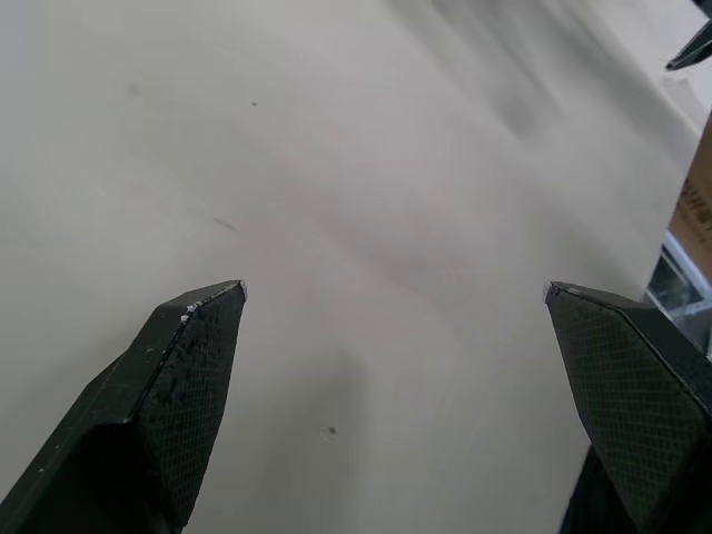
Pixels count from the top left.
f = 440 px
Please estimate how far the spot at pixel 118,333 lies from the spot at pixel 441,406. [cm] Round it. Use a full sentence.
The vector from the spot at pixel 118,333 to the spot at pixel 441,406 has a length of 8 cm.

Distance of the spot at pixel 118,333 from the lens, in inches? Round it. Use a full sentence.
The spot at pixel 118,333 has a depth from the camera of 4 in.

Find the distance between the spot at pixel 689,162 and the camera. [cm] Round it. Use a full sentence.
Looking through the camera, the spot at pixel 689,162 is about 31 cm away.

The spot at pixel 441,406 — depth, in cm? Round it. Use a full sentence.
The spot at pixel 441,406 sits 12 cm from the camera.

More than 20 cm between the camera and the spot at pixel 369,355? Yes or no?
no

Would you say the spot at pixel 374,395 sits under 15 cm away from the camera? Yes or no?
yes

